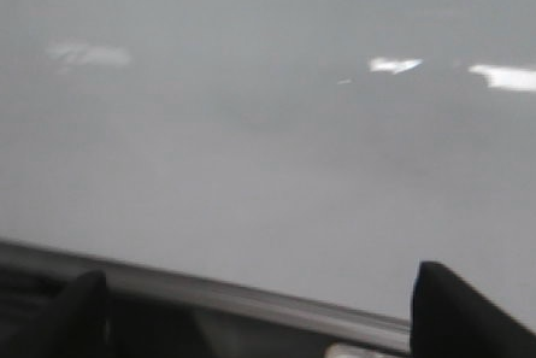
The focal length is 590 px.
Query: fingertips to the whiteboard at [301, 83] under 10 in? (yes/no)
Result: yes
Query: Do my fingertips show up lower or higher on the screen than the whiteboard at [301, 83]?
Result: lower
